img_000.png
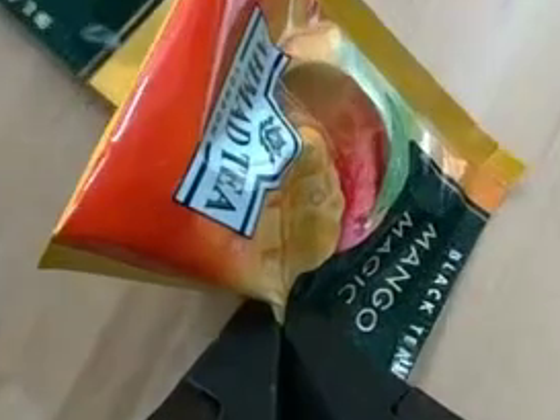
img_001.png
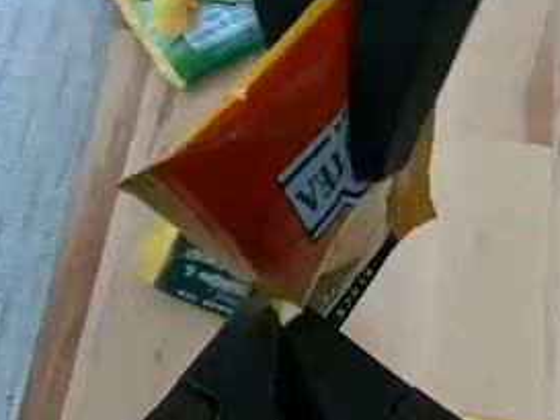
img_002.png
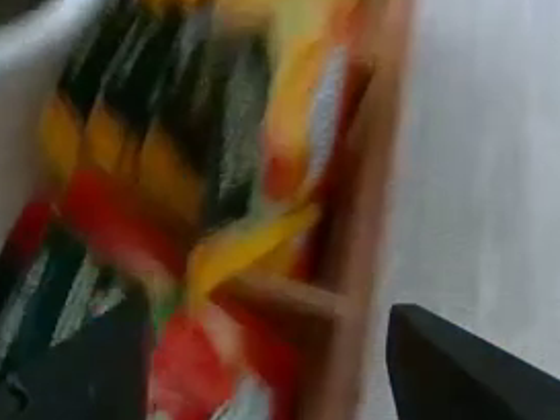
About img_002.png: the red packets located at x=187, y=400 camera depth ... 12.7 cm
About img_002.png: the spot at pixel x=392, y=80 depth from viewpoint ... 18.9 cm
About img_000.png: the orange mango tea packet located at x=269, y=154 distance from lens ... 9.4 cm
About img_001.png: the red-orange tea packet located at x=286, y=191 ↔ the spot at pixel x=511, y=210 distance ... 21.1 cm
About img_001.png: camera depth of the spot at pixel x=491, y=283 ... 27.1 cm
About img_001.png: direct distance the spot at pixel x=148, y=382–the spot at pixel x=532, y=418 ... 14.4 cm
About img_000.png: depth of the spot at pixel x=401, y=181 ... 11.5 cm
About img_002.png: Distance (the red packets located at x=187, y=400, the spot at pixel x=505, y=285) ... 13.6 cm
